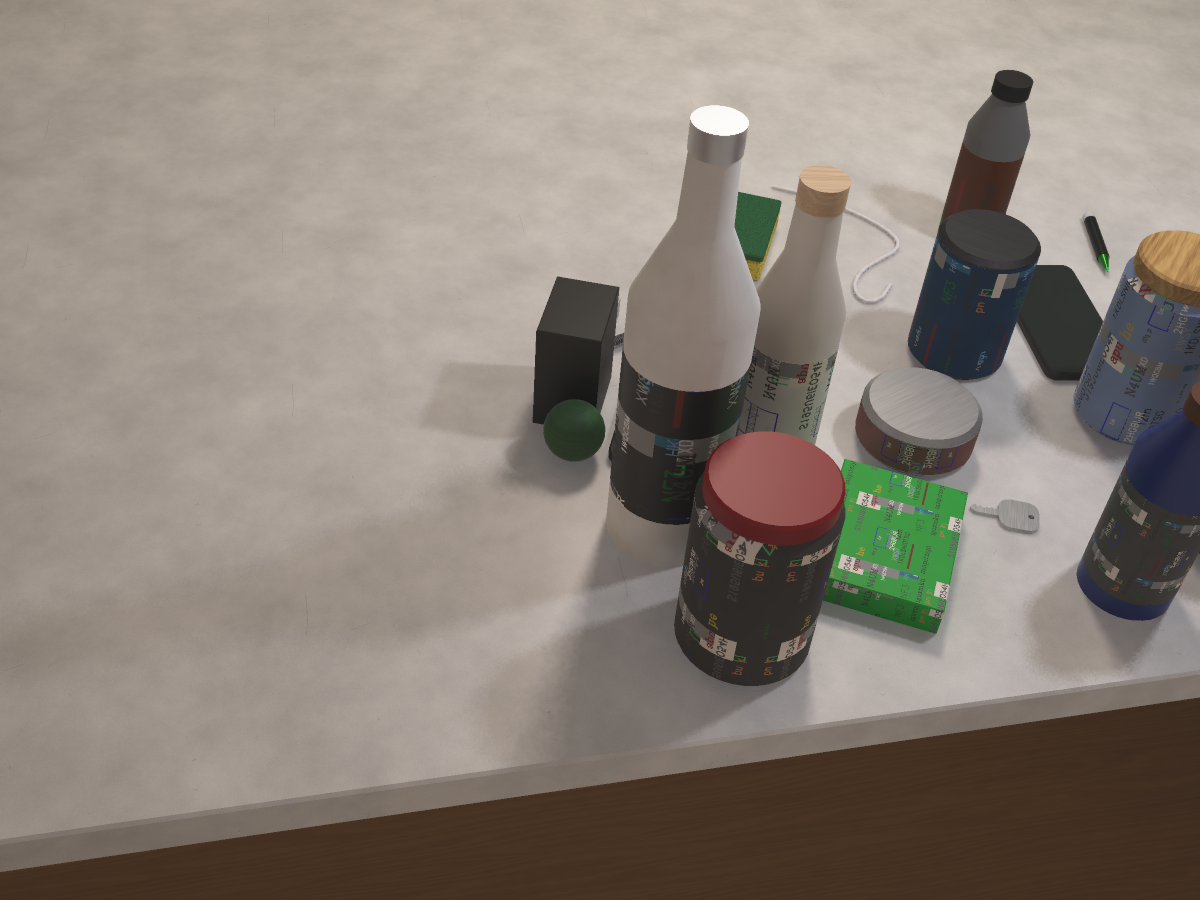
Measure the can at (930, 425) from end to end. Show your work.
True size ≈ 8.3 cm
Endpoints: (860, 402), (975, 440)
Size in the image = √((975 - 860)² + (440 - 402)²) = 121 px
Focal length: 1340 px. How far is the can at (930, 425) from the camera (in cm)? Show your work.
Depth = focal length × true size / size in the image = 1340 × 8.3 / 121 = 91.9 cm
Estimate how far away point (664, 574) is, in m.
0.861
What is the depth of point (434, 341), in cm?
101.6
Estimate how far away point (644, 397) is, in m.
0.777
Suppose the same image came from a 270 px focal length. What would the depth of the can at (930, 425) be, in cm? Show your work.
Depth = focal length × true size / size in the image = 270 × 8.3 / 121 = 18.5 cm
